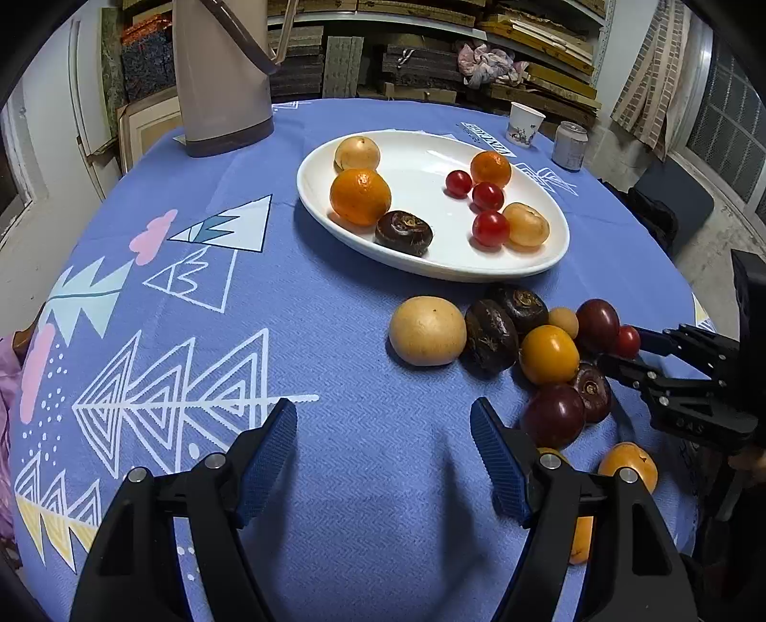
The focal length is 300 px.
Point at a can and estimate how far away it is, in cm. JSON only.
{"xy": [570, 146], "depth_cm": 39.3}
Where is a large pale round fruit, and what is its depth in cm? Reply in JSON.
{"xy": [427, 330], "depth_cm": 15.4}
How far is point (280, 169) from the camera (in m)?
0.302
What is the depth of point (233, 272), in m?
0.202
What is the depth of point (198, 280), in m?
0.195
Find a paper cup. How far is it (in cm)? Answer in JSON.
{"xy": [524, 123], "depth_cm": 42.0}
